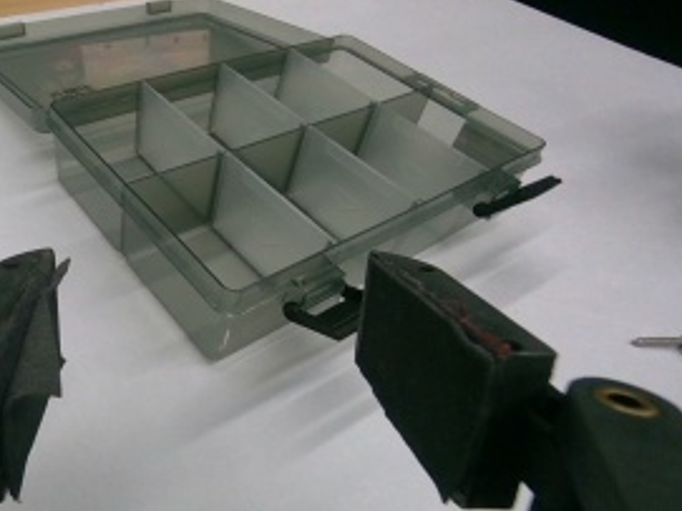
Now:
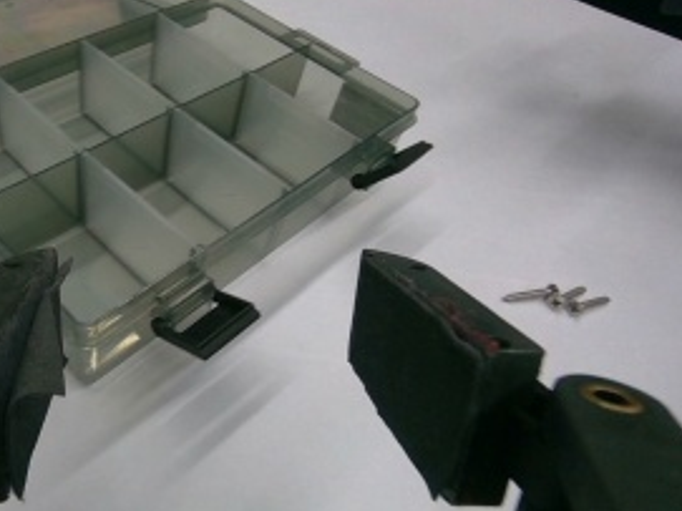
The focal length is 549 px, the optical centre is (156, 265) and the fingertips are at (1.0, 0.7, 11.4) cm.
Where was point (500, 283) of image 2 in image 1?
[627, 327]
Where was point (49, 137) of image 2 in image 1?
[191, 139]
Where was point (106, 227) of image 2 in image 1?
[234, 226]
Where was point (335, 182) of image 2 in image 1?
[457, 207]
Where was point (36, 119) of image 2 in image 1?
[181, 122]
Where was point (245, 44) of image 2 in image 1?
[368, 81]
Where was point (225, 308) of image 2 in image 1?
[351, 303]
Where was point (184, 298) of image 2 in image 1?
[318, 286]
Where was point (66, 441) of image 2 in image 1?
[191, 410]
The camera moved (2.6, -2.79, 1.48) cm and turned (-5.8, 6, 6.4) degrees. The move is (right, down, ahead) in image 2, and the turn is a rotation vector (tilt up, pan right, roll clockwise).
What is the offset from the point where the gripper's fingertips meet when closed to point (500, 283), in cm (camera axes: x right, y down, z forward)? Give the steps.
Same point in image 1: (627, 327)
Lens distortion: small
Corrected for the turn = (627, 327) rotated by (5.8, -6, -6.4) degrees = (535, 223)
Shift in y = 223 - 283 = -60 px
Pixels from centre = 223 - 265 = -42 px
Depth = (focal length · move down - pixels from centre · move ahead) / shift = (549 · (-2.79) - (-42) · 1.48) / (-60) = (-1531.71 - (-62.16)) / (-60) = -1469.55 / (-60) = 24.5 cm
Right of the camera = (x - centre x) · depth / focal length = (500 - 156) · 24.5 / 549 = 15.4 cm
Down from the camera = (y - centre y) · depth / focal length = (283 - 265) · 24.5 / 549 = 0.8 cm
Offset = (right, down, depth) - fingertips = (15.4, 0.8, 24.5) - (1.0, 0.7, 11.4) = (14.4, 0.1, 13.1) cm
Between the fingers? no
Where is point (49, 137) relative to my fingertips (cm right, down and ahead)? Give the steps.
Same point in image 1: (191, 139)
Lens distortion: small
Corrected for the turn = (191, 139) rotated by (5.8, -6, -6.4) degrees = (116, 79)
Shift in x = 116 - 49 = 67 px
Pixels from centre = 116 - 156 = -40 px
Depth = (focal length · move right - pixels from centre · move ahead) / shift = (549 · 2.6 - (-40) · 1.48) / 67 = (1427.4 - (-59.2)) / 67 = 1486.6 / 67 = 22.2 cm
Right of the camera = (x - centre x) · depth / focal length = (49 - 156) · 22.2 / 549 = -4.3 cm
Down from the camera = (y - centre y) · depth / focal length = (137 - 265) · 22.2 / 549 = -5.2 cm
Offset = (right, down, depth) - fingertips = (-4.3, -5.2, 22.2) - (1.0, 0.7, 11.4) = (-5.3, -5.9, 10.8) cm
Between the fingers? no
